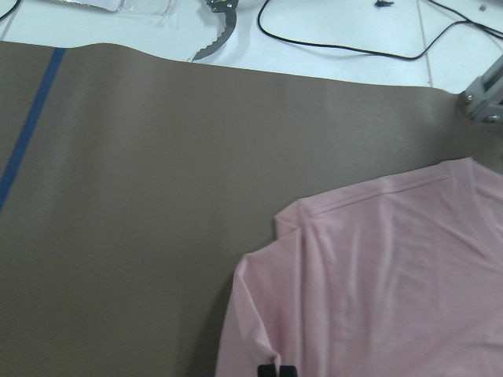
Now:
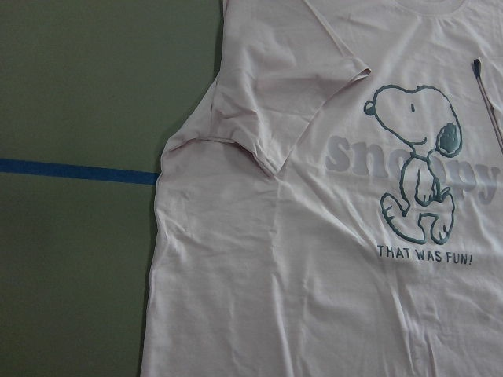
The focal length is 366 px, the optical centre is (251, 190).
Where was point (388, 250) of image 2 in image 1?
out of view
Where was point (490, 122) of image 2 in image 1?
out of view
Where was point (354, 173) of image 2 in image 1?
out of view
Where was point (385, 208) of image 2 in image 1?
out of view
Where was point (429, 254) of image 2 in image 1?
out of view
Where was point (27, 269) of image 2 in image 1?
out of view
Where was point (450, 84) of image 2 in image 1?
out of view
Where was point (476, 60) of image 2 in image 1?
out of view
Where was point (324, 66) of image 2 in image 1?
out of view
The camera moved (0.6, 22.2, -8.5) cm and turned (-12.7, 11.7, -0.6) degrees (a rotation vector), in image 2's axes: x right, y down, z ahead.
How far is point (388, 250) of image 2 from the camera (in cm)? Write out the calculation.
Match in image 1: out of view, so can't triangulate
Depth by eye ≈ 34.1 cm
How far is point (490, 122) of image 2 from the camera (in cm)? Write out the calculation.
Match in image 1: out of view, so can't triangulate
Depth by eye ≈ 41.4 cm
